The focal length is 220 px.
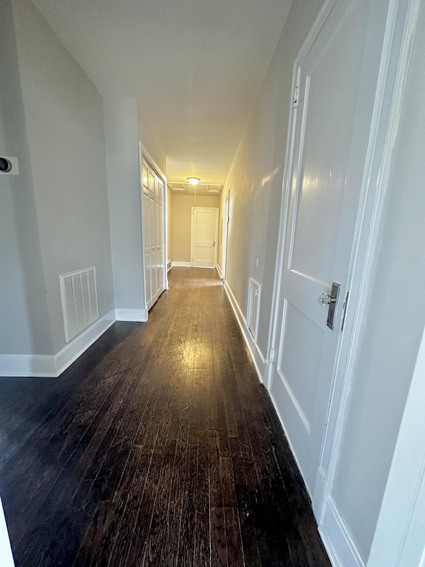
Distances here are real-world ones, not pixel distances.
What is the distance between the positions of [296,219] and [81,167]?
6.80 ft

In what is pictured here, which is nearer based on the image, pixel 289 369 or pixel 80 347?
pixel 289 369

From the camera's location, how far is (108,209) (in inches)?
106

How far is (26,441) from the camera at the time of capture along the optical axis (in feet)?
4.04

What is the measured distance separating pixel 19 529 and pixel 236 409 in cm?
114

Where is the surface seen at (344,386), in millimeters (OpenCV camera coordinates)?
(474, 370, 789)

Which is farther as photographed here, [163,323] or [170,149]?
[170,149]

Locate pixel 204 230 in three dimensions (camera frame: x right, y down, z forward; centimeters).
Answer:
(-31, -196, 809)

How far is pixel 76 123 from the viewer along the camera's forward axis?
2.01 m

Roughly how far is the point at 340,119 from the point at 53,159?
198 centimetres

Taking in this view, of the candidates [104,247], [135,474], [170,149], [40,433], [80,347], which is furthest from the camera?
[170,149]

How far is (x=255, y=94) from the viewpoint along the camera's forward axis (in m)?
2.32

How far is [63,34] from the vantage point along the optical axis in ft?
5.59

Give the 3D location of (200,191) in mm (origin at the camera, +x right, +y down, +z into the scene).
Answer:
(-397, -3127, 7492)

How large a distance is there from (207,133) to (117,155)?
1.45m

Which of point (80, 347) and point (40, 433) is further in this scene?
point (80, 347)

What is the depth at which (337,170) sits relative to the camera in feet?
2.91

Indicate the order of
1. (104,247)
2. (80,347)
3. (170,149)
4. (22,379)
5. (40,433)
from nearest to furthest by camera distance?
1. (40,433)
2. (22,379)
3. (80,347)
4. (104,247)
5. (170,149)

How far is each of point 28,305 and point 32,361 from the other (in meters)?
0.47

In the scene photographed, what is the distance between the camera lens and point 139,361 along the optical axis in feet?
6.72

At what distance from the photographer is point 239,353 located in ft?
7.38

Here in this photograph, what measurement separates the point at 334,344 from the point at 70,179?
2356 millimetres

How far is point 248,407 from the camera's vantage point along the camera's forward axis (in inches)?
60.5
